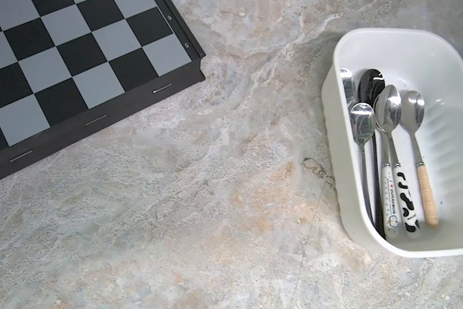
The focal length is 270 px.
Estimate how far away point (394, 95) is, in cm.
35.6
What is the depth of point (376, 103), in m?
0.362
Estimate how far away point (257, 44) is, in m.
0.375
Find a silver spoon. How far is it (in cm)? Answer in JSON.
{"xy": [413, 103], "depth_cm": 36.0}
